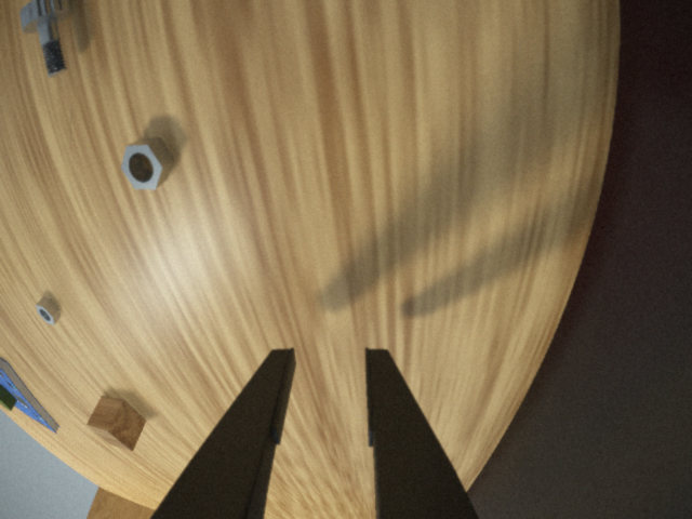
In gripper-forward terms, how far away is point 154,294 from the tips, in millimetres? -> Looking down the gripper's axis, the fingertips are behind point 154,294 by 19 millimetres.
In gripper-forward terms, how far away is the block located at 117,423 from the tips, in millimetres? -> Looking down the gripper's axis, the fingertips are behind the block located at 117,423 by 31 millimetres.
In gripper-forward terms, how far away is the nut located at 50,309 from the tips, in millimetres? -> Looking down the gripper's axis, the fingertips are behind the nut located at 50,309 by 23 millimetres.
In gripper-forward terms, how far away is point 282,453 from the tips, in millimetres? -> Looking down the gripper's axis, the fingertips are behind point 282,453 by 51 millimetres.
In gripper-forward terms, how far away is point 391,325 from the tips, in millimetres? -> Looking down the gripper's axis, the fingertips are behind point 391,325 by 13 millimetres.
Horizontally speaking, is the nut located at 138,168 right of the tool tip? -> no
